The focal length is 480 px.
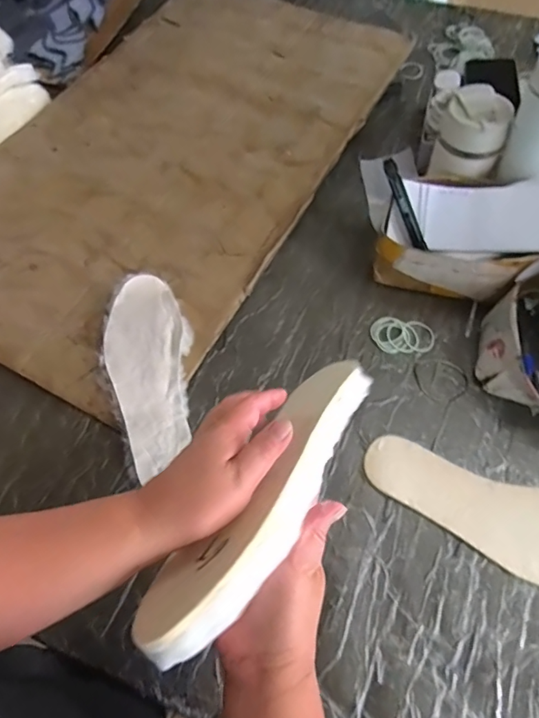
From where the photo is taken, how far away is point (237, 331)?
0.633 meters

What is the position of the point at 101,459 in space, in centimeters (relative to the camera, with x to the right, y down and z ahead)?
(-19.2, 11.5, 55.2)

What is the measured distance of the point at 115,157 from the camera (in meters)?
0.747

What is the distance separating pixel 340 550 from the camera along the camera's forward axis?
49.6cm

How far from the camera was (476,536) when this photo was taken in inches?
19.38

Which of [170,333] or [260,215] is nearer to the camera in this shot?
[170,333]

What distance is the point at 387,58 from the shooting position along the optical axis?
0.807 meters

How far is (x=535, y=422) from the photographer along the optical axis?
556 millimetres

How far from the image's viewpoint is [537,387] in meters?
0.523

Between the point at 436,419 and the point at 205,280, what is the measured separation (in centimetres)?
34.6

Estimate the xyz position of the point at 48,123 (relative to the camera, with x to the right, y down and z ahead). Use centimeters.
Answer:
(-36.0, -38.3, 78.5)

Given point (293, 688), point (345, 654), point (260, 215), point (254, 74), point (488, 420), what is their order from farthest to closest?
point (254, 74)
point (260, 215)
point (488, 420)
point (345, 654)
point (293, 688)

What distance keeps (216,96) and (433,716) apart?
87.2cm

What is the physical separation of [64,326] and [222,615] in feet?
1.505

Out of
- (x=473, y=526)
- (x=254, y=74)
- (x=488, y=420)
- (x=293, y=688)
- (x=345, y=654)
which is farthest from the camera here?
(x=254, y=74)

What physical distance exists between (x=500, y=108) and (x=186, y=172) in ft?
1.440

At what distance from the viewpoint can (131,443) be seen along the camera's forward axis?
53.6 centimetres

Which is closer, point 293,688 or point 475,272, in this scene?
point 293,688

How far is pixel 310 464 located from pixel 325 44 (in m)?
0.798

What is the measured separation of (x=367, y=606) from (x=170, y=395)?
303 millimetres

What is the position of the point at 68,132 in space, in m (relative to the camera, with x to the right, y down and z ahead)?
(-0.324, -0.366, 0.778)

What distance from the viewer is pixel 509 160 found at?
1.967 feet

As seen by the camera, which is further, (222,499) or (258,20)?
(258,20)
